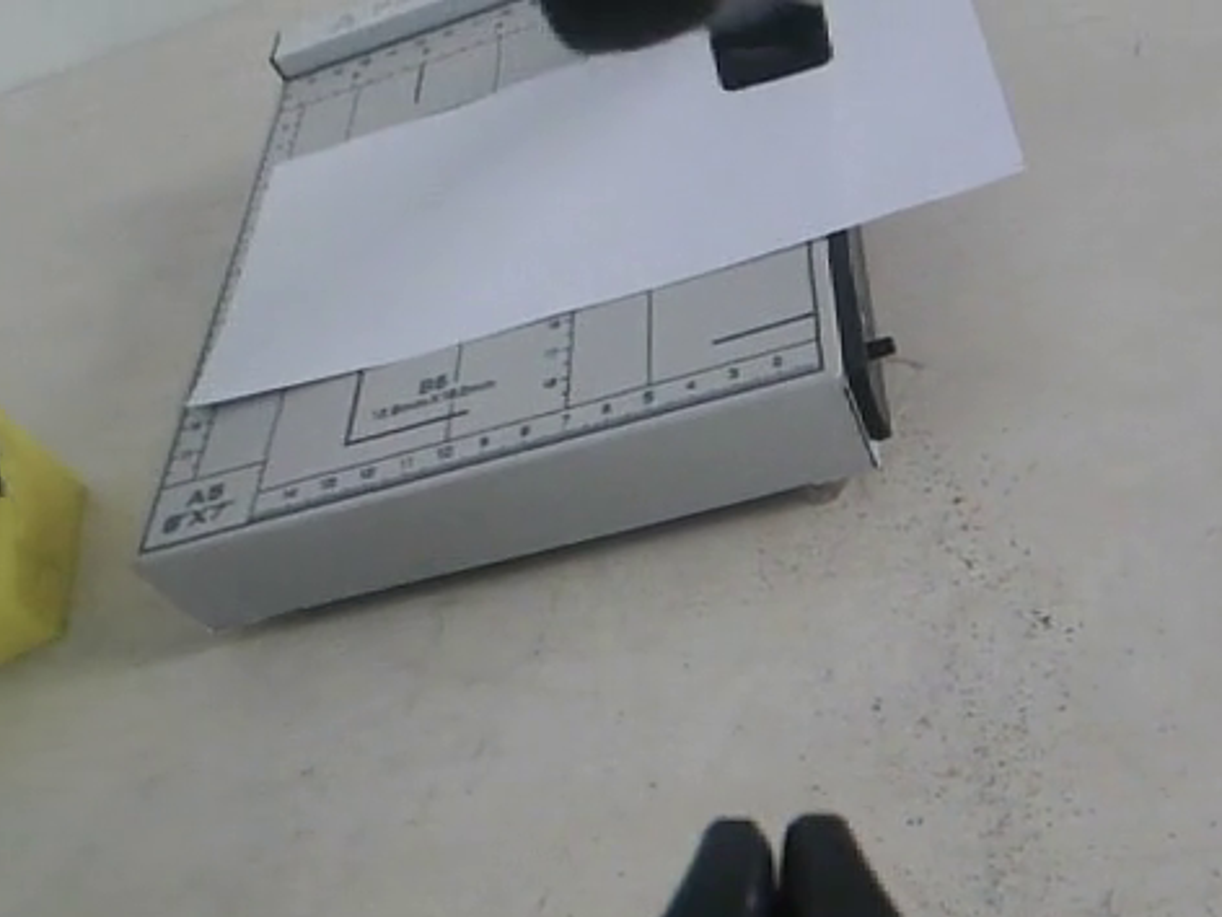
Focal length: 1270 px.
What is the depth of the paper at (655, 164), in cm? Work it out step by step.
True size ≈ 21.3 cm
Edges: (240, 283), (992, 68)
Apparent size = √((992 − 240)² + (283 − 68)²) = 782 px
Distance = focal length × true size / apparent size = 1270 × 21.3 / 782 = 34.6 cm
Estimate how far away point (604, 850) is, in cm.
26.1
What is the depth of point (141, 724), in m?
0.327
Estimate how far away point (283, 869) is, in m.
0.285
